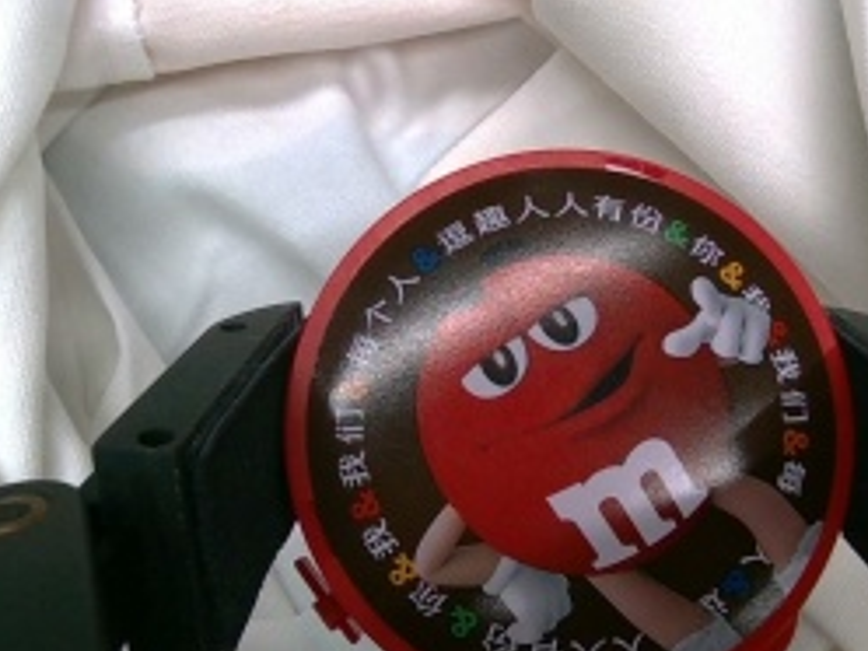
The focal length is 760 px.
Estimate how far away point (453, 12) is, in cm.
17.8
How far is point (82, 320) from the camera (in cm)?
17.0
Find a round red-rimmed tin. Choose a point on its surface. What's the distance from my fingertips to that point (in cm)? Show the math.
Where the fingertips would meet: at (575, 371), depth ≈ 11.2 cm
Round red-rimmed tin: at (572, 470), depth ≈ 8.0 cm
Ahead = object depth - fingertip depth = 8.0 - 11.2 = -3.2 cm
Right of the fingertips ≈ -0.3 cm
Down from the fingertips ≈ 1.0 cm
Distance = √(ahead² + right² + down²) = √((-3.2)² + (-0.3)² + 1.0²) = 3.4 cm
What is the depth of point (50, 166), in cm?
18.7
